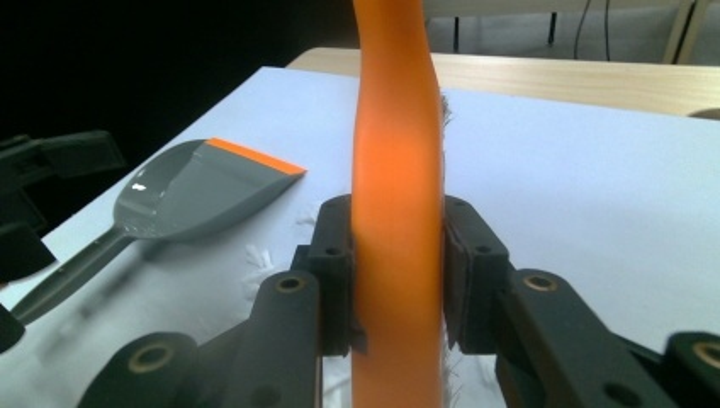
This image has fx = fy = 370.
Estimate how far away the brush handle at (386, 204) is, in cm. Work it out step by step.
True size ~ 2.2 cm
Edges: (352, 204), (442, 204)
Size in the image = 442 - 352 = 90 px
Depth = focal length * true size / size in the image = 370 * 2.2 / 90 = 9.0 cm
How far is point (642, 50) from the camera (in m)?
1.239
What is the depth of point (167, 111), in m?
0.778
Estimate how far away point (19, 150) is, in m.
0.206
